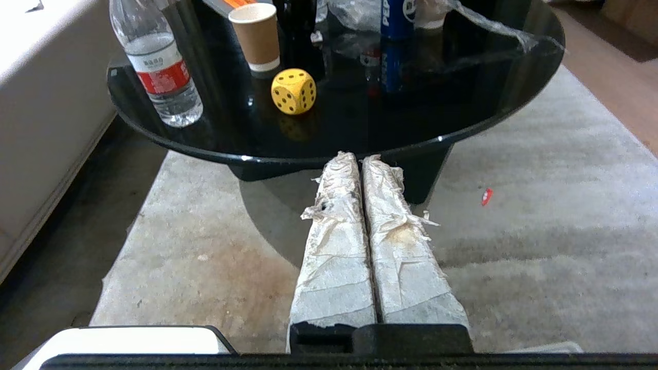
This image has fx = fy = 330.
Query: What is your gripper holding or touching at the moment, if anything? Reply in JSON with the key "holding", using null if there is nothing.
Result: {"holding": null}
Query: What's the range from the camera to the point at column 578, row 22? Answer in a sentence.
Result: It's 1536mm away.
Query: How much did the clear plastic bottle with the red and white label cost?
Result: I can't tell the bottle's price from a photo.
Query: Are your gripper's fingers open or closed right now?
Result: Closed, or very nearly
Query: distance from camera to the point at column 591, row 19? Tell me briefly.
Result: Roughly 1543mm from the viewpoint.
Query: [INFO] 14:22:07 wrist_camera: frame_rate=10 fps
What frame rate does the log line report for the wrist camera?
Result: 10 fps
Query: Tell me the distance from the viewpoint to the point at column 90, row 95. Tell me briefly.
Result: Depth: 971mm.
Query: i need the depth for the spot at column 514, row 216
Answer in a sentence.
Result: The spot at column 514, row 216 sits about 837mm away.
